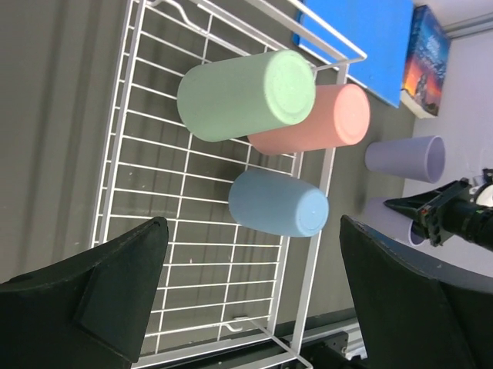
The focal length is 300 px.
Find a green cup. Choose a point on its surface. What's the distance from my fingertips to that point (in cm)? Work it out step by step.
Where the fingertips would meet: pixel (252, 223), depth ≈ 14.9 cm
Green cup: pixel (242, 96), depth ≈ 24.8 cm
Forward = object depth - fingertip depth = 24.8 - 14.9 = 9.9 cm
Right of the fingertips ≈ -0.8 cm
Down from the fingertips ≈ -9.2 cm
Total distance = √(forward² + right² + down²) = √(9.9² + (-0.8)² + (-9.2)²) = 13.5 cm
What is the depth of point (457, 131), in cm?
70.5
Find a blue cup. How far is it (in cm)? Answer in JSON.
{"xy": [273, 203], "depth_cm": 32.0}
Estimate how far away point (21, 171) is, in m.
0.283
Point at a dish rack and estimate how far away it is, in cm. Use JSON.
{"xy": [219, 290], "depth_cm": 43.8}
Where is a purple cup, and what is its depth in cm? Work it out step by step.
Pixel: (417, 157)
Edges: (405, 139), (405, 177)
Size in pixels = 177 - 139 = 38 px
Physical size ≈ 7.2 cm
Depth = focal length · physical size / size in pixels = 300 · 7.2 / 38 = 56.8 cm
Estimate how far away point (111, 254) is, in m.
0.095
